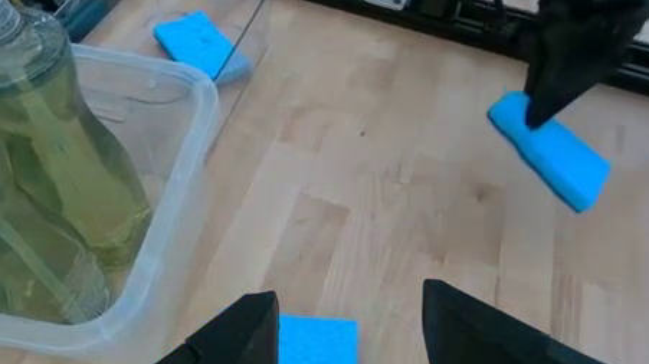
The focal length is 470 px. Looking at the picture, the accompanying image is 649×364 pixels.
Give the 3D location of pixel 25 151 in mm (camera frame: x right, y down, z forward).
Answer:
(-159, -16, 241)

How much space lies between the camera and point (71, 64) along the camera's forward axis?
24.3 cm

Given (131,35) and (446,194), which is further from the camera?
(131,35)

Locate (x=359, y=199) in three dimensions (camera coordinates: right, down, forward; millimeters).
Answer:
(32, 17, 438)

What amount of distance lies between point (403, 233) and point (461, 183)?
87 mm

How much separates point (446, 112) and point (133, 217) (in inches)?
13.36

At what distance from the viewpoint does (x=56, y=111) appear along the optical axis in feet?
0.801

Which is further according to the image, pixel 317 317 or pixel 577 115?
pixel 577 115

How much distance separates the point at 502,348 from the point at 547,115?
344 millimetres

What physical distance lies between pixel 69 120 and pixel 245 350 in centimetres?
23.6

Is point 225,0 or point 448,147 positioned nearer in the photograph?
point 448,147

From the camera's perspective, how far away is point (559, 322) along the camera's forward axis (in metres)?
0.385

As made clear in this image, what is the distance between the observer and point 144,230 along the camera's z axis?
0.377m

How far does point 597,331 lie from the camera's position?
1.261 feet

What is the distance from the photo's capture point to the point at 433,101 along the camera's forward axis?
525 mm

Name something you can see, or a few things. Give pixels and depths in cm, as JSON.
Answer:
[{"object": "sponge", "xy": [553, 161], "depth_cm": 36.0}]

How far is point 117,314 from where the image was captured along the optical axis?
0.666ft

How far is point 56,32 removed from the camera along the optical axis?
0.236 m
